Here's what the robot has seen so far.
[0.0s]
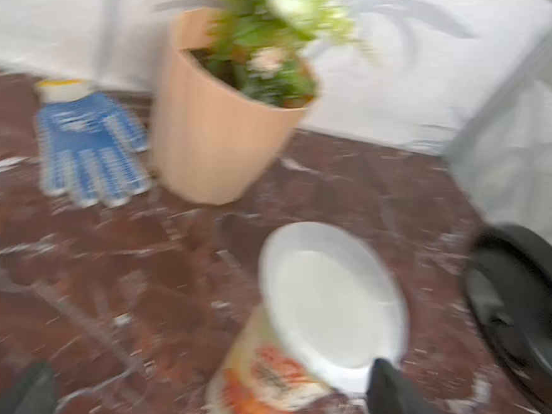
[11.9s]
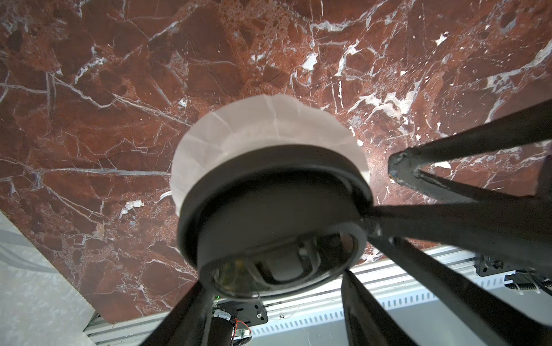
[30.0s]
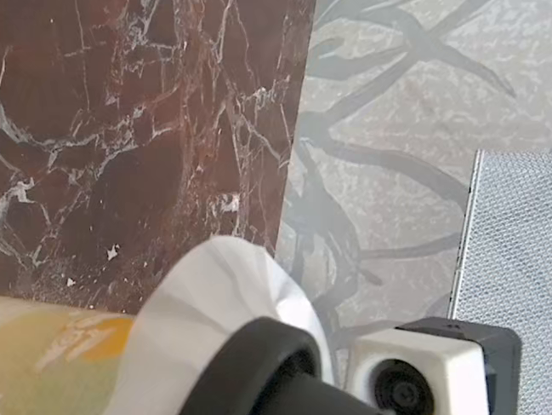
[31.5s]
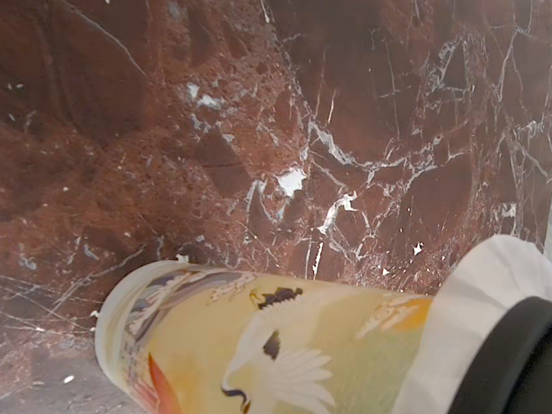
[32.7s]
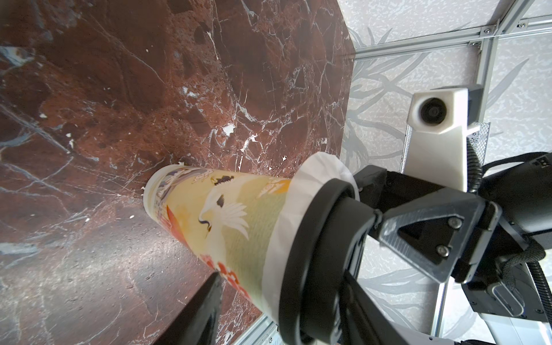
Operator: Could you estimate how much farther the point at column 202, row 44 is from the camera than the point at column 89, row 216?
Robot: about 59 mm
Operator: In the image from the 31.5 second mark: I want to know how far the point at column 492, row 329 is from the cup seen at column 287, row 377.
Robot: about 50 mm
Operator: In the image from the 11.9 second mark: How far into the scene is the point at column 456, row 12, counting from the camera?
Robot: about 223 mm
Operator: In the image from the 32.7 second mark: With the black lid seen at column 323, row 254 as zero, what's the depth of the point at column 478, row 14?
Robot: about 455 mm
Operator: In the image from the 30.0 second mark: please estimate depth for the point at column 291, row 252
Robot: about 853 mm
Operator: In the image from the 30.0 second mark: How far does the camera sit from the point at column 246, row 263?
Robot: about 99 mm
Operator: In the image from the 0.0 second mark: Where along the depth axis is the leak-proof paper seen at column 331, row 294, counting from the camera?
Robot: about 335 mm
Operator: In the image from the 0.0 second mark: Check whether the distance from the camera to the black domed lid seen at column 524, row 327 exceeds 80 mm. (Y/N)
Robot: Y
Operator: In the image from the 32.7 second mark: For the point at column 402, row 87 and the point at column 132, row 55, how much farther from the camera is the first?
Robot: about 533 mm
